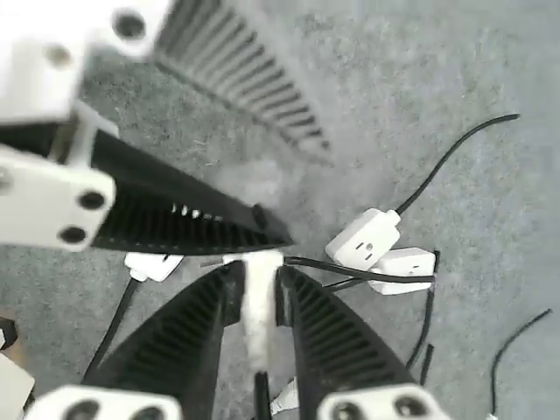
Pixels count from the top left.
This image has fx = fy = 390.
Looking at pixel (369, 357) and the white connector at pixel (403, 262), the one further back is the white connector at pixel (403, 262).
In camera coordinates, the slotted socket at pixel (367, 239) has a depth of 28.8 centimeters.
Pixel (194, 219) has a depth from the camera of 12.5 centimeters.
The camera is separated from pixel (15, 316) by 24.4 centimeters.
